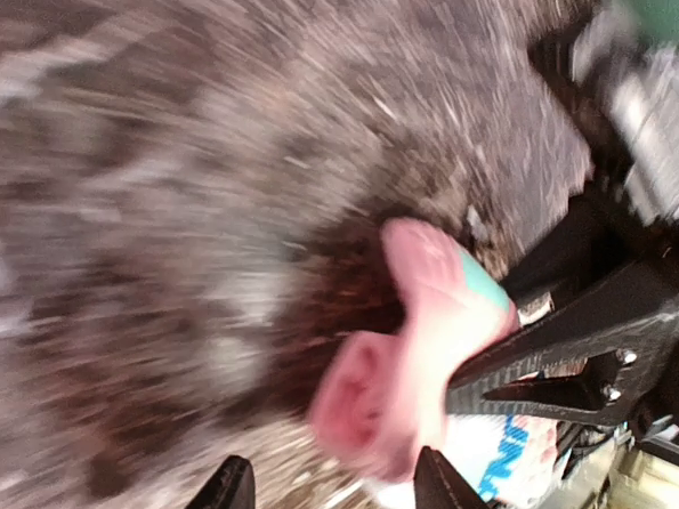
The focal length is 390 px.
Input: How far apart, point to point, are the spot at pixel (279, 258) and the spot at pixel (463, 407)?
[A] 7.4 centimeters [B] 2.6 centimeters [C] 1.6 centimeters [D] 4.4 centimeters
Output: A
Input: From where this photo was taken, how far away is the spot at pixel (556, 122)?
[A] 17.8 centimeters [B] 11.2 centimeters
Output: A
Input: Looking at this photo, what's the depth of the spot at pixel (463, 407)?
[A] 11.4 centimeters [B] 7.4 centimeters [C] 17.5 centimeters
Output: A
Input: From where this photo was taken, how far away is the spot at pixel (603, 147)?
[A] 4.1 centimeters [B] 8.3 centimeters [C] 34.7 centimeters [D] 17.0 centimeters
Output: B
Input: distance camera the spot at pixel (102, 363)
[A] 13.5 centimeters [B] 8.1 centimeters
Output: B
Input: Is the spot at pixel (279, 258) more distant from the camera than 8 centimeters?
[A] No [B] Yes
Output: B
